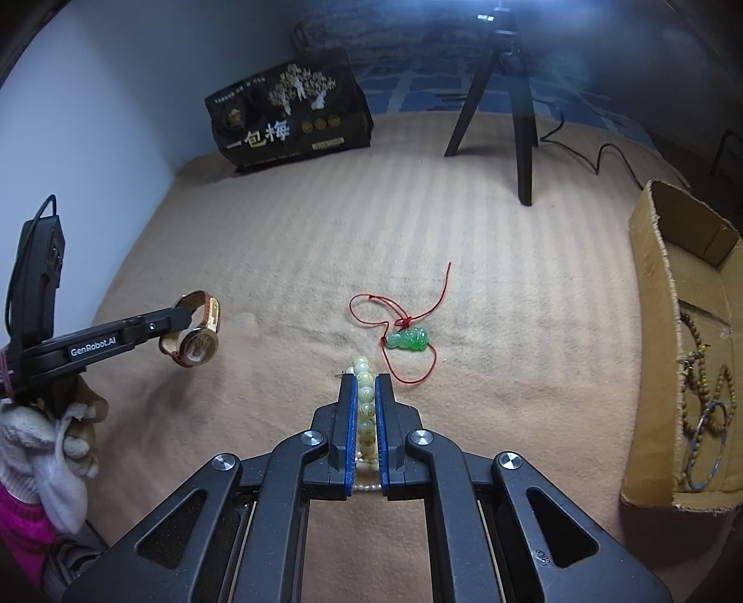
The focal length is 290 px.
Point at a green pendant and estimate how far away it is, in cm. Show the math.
Position in the image: (413, 337)
Edges: (386, 338), (428, 338)
Apparent size = 428 - 386 = 42 px
Real size ≈ 3.1 cm
Depth = focal length * real size / apparent size = 290 * 3.1 / 42 = 21.4 cm
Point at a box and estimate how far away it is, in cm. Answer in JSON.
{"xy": [305, 107], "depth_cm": 31.4}
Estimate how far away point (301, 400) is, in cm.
19.9
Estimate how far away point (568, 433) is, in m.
0.137
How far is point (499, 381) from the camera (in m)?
0.169
